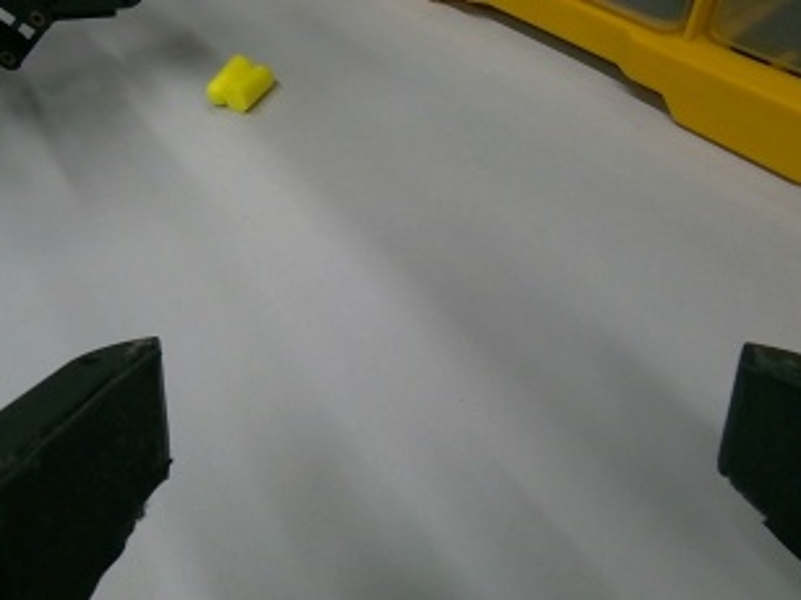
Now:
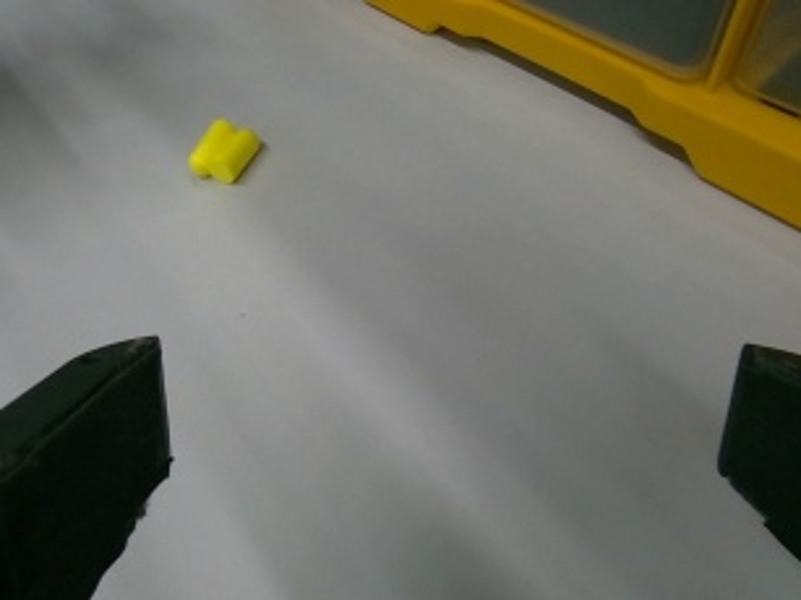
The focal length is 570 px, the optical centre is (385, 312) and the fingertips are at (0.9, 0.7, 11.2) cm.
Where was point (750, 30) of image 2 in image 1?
out of view
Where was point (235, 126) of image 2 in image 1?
[253, 62]
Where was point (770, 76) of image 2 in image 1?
[742, 31]
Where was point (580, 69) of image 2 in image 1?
[571, 25]
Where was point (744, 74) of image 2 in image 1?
[719, 26]
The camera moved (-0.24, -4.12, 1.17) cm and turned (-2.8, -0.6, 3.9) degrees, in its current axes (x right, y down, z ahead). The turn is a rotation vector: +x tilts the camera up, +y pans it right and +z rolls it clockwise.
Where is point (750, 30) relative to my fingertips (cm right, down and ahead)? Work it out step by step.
Same point in image 1: out of view, so can't triangulate
Estimated depth ~ 16.5 cm
Right of the camera ~ 10.7 cm
Down from the camera ~ -8.3 cm
Offset = (right, down, depth) - fingertips = (10.7, -8.3, 16.5) - (0.9, 0.7, 11.2) = (9.8, -9.0, 5.3) cm
If I closed now, would that point be between the fingertips? no
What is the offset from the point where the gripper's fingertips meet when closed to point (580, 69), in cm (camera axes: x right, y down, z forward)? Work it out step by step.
Same point in image 1: (571, 25)
Lens distortion: small
With the camera's turn undone = (571, 25) rotated by (2.8, 0.6, -3.9) degrees = (561, -25)
Parallax in y = -25 - 69 = -94 px
Pixels from centre = -25 - 312 = -337 px
Depth = (focal length * move down - pixels from centre * move ahead) / parallax = (570 * (-4.12) - (-337) * 1.17) / (-94) = (-2348.4 - (-394.29)) / (-94) = -1954.11 / (-94) = 20.8 cm
Right of the camera = (x - centre x) * depth / focal length = (580 - 385) * 20.8 / 570 = 7.1 cm
Down from the camera = (y - centre y) * depth / focal length = (69 - 312) * 20.8 / 570 = -8.9 cm
Offset = (right, down, depth) - fingertips = (7.1, -8.9, 20.8) - (0.9, 0.7, 11.2) = (6.2, -9.6, 9.6) cm
If I closed now, would that point be between the fingertips? no
